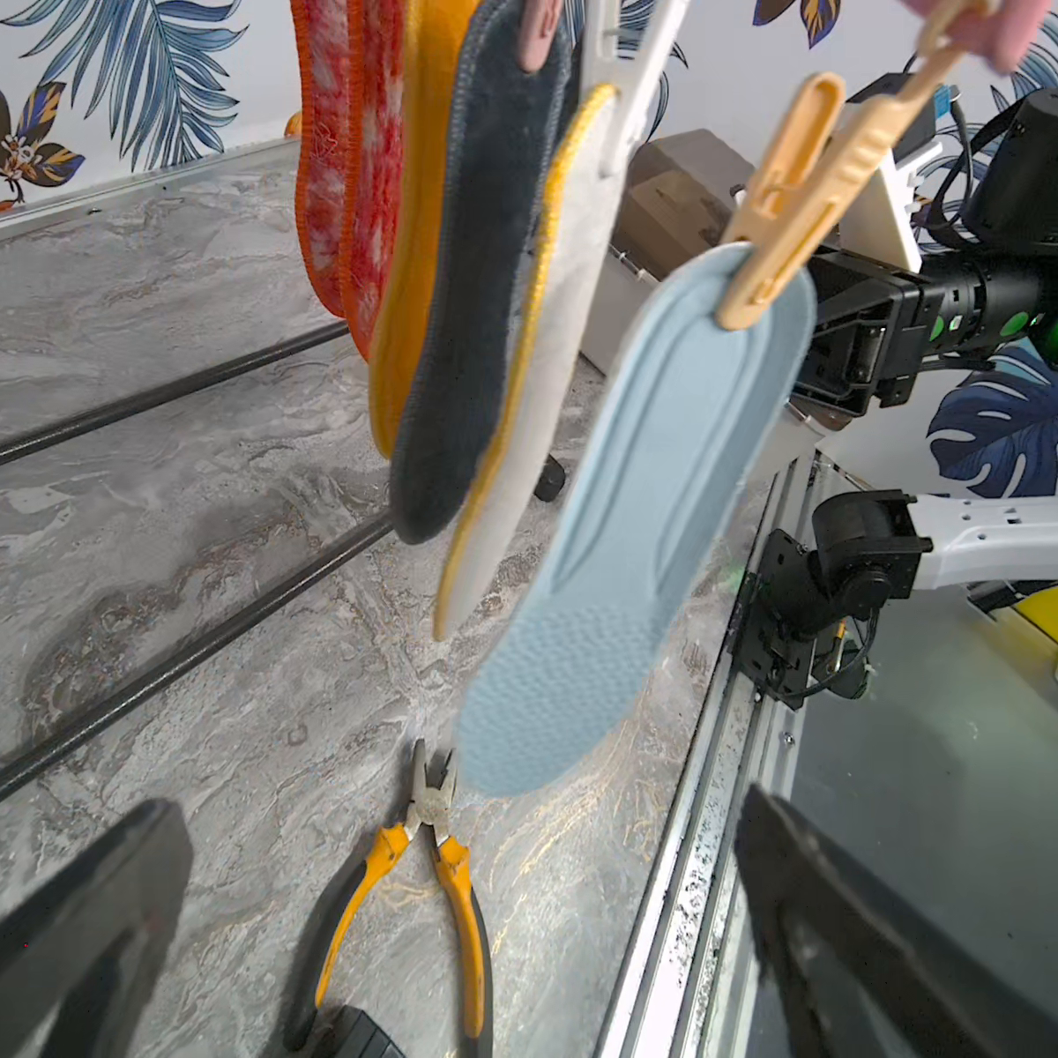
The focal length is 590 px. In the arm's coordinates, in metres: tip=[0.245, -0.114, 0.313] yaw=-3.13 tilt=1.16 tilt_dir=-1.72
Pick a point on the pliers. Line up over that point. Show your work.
Pliers: at (429, 787)
Spot straight below the gripper: (277, 947)
Error right in the picture ≈ 0.083 m
Error up in the picture ≈ 0.083 m
Picture right, in the arm's axes = (cos(yaw), sin(yaw)) = (cos(-3.13), sin(-3.13)) = (-1.000, -0.012)
Picture up, in the arm's axes = (-sin(yaw), cos(yaw)) = (0.012, -1.000)
Move = error right × picture right + error up × picture up = 0.083 × (-1.000, -0.012) + 0.083 × (0.012, -1.000) = (-0.082, -0.084) m
New position = tip + move = (0.245, -0.114) + (-0.082, -0.084) = (0.163, -0.198) m
Length of the move = √((-0.082)² + (-0.084)²) = 0.117 m
Lined up to begin with (within 0.02 m)? 0.117 ≥ 0.02, so no
